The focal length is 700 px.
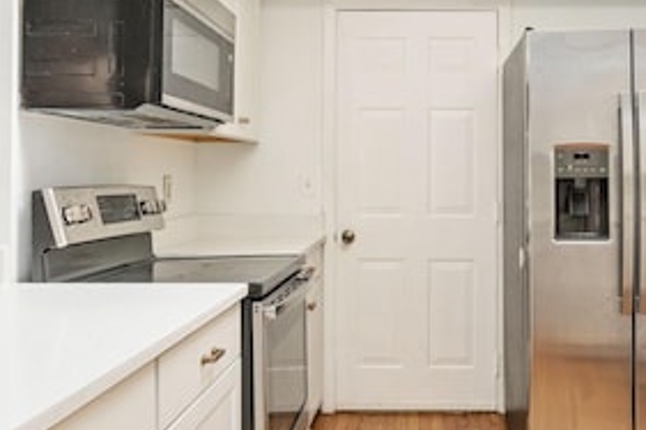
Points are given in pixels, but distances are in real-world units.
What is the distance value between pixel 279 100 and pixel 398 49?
0.66 metres

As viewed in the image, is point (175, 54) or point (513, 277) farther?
point (513, 277)

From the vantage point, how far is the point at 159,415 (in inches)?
54.9

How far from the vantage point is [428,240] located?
138 inches

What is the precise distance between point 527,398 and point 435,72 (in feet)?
5.45

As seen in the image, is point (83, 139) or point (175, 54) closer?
point (175, 54)

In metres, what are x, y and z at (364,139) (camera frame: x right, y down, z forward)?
(0.22, -0.39, 3.53)

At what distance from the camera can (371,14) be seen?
350 cm

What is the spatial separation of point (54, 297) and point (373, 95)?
213 cm

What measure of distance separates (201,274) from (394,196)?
1.56 meters

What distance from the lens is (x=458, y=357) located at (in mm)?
3504

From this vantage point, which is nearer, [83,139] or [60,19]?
[60,19]

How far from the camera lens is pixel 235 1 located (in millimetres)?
3015

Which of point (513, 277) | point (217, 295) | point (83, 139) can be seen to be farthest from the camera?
point (513, 277)

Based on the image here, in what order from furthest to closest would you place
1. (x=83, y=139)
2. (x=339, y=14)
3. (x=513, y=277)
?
(x=339, y=14)
(x=513, y=277)
(x=83, y=139)

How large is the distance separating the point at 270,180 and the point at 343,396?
3.77 ft

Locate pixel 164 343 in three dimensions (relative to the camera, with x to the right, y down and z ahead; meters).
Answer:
(-0.28, 0.23, 1.35)

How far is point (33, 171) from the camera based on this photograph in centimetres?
209

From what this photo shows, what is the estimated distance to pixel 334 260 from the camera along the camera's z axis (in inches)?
141

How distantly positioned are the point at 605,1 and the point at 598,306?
1650 mm

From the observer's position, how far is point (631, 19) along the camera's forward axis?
3.28 meters

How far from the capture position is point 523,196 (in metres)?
2.68

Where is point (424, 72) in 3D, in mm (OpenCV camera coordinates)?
(521, -725, 3472)
